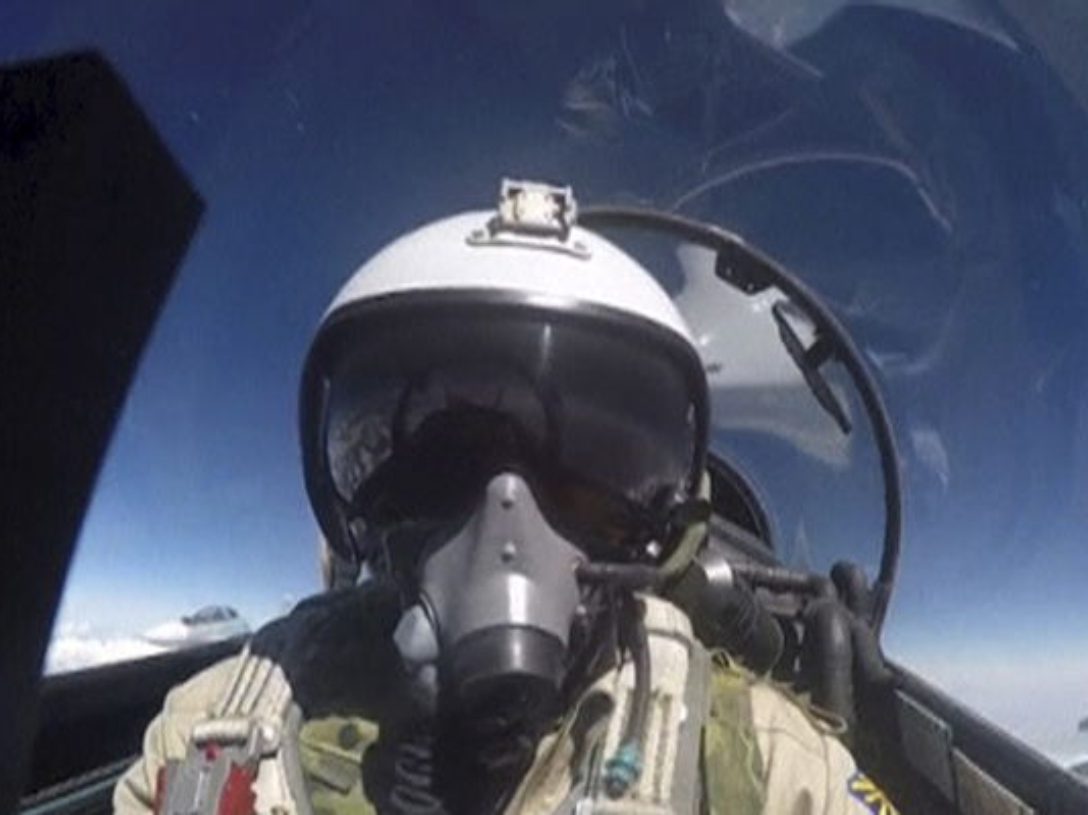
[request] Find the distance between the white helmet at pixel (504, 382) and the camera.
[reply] ~77.4cm.
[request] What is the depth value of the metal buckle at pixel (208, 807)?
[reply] ~69.7cm.
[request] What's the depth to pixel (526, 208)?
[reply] ~83.1cm.
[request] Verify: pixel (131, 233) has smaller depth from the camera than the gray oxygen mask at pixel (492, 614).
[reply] No.
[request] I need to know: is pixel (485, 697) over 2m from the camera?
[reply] No.
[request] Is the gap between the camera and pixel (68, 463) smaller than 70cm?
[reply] No.
